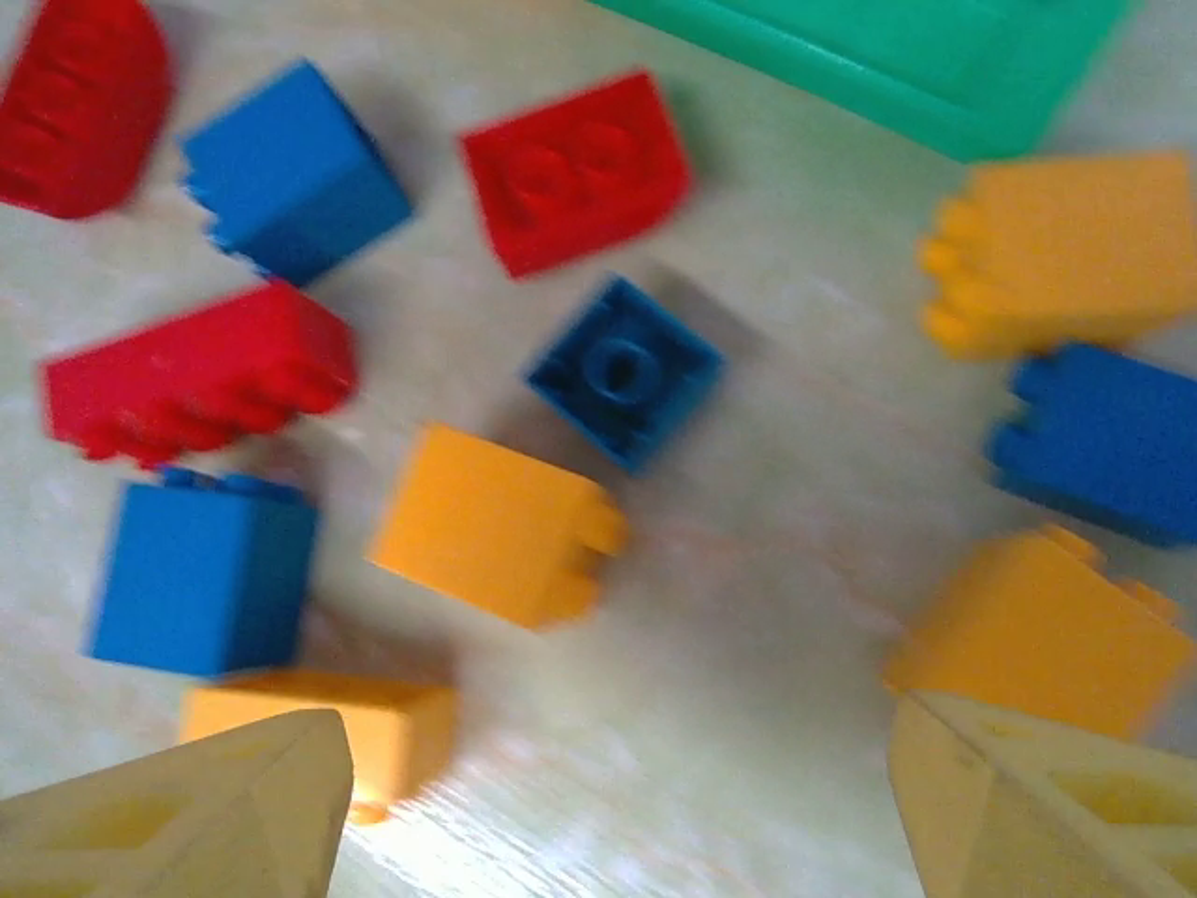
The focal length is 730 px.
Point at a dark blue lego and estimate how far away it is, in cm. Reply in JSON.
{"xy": [296, 186], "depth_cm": 16.7}
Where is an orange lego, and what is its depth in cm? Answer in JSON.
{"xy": [505, 532], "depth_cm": 14.4}
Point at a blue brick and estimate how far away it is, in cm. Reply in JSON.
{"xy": [210, 556], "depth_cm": 15.4}
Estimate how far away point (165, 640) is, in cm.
15.2
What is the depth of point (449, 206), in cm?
19.5
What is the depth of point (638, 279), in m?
0.18
